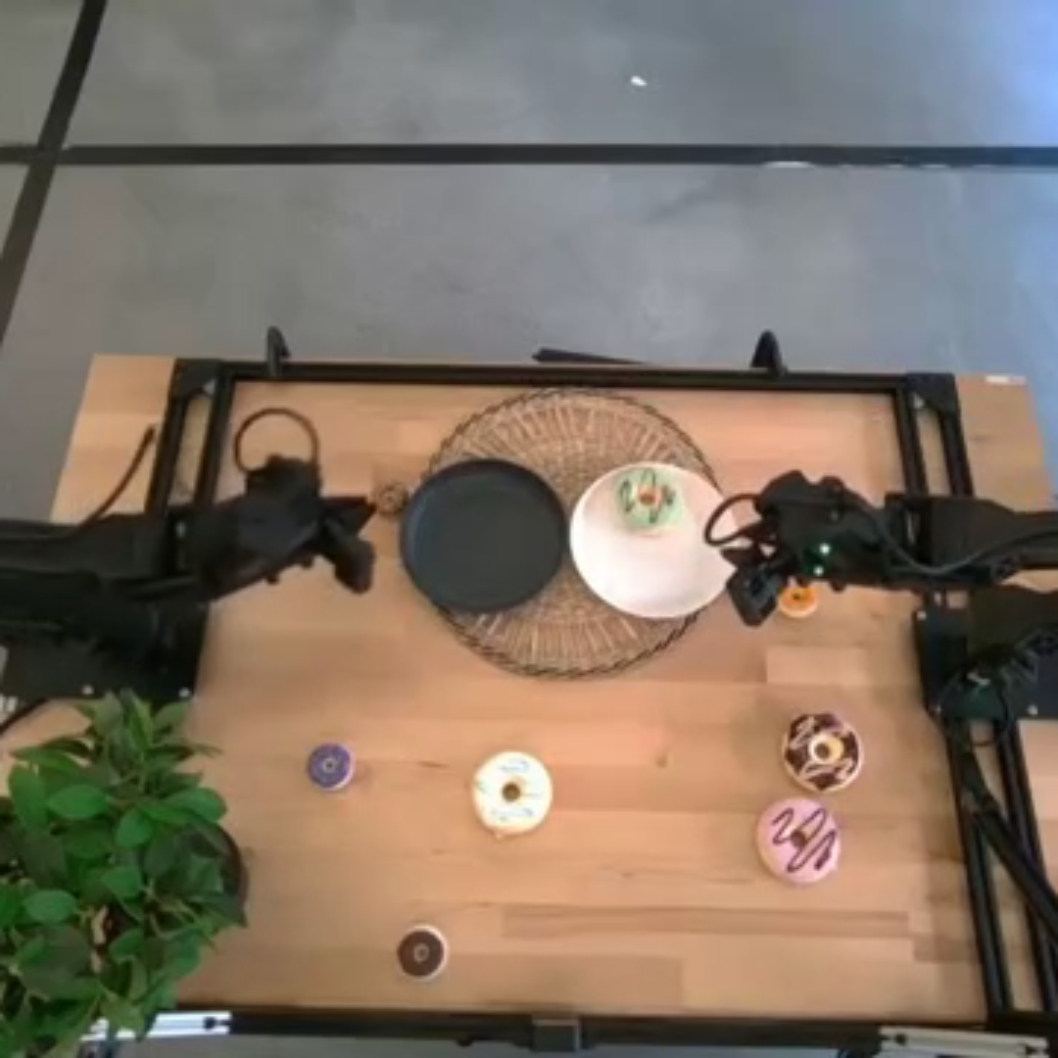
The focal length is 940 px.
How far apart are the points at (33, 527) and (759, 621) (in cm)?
65.1
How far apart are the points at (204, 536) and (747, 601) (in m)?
0.497
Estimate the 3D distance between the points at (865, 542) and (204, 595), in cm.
59.3
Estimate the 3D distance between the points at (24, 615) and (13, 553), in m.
0.128
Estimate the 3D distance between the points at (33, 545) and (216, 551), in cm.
14.4
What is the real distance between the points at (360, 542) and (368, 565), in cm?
2.4
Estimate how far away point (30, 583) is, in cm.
86.8
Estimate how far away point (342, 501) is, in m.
0.985
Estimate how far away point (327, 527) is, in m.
0.919
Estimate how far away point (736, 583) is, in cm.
88.6
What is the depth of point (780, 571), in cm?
91.6
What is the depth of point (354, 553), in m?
0.889
